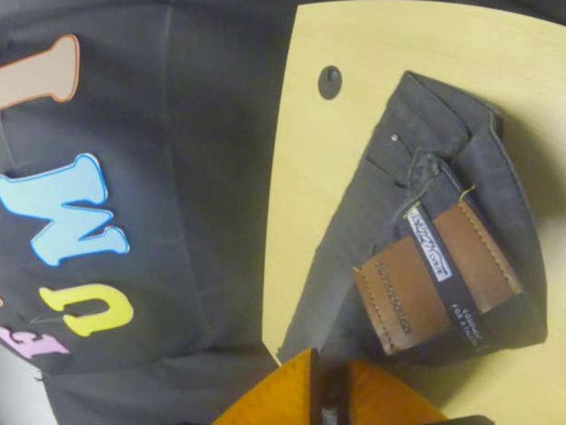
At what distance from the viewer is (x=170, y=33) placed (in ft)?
1.348

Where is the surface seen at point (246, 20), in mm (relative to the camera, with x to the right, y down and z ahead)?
(-86, -418, 456)

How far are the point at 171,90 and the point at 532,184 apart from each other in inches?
21.46

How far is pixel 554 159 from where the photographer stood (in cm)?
9.7

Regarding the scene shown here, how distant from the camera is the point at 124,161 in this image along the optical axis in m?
0.491

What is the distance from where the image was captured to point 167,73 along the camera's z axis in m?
0.451

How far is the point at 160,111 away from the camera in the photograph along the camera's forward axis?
48.1 centimetres

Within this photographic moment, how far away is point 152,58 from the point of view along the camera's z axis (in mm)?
423

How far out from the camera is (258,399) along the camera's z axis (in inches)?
3.13

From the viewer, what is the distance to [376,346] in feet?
0.338

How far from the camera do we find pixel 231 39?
0.465m

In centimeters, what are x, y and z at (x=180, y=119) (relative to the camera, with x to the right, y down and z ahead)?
(-19.5, -19.5, 50.5)

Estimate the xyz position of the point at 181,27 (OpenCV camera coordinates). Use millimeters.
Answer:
(-199, -377, 413)
